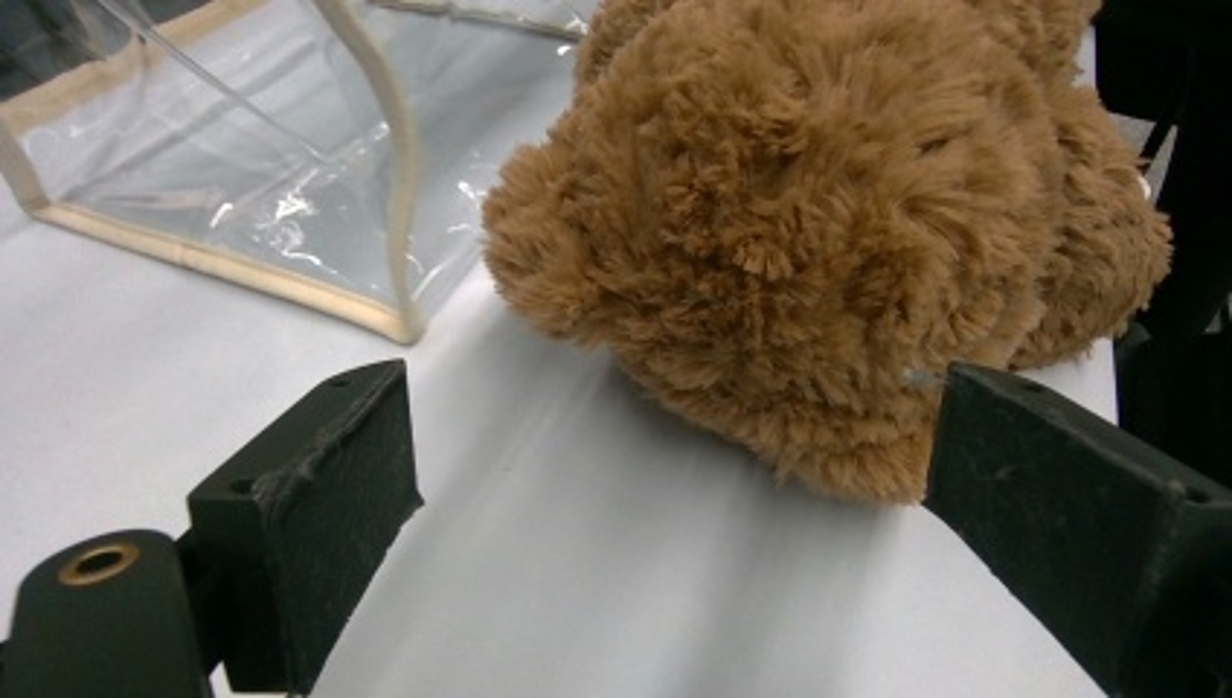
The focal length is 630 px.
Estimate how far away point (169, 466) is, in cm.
20.8
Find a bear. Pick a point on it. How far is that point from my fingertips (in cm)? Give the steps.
Where the fingertips would meet: pixel (669, 391), depth: about 11.4 cm
Bear: pixel (785, 219), depth: about 12.2 cm
Ahead = object depth - fingertip depth = 12.2 - 11.4 = 0.8 cm
Right of the fingertips: about 2.3 cm
Down from the fingertips: about -3.3 cm
Distance = sqrt(ahead^2 + right^2 + down^2) = sqrt(0.8^2 + 2.3^2 + (-3.3)^2) = 4.1 cm
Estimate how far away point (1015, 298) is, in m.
0.132
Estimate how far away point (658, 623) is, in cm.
17.7
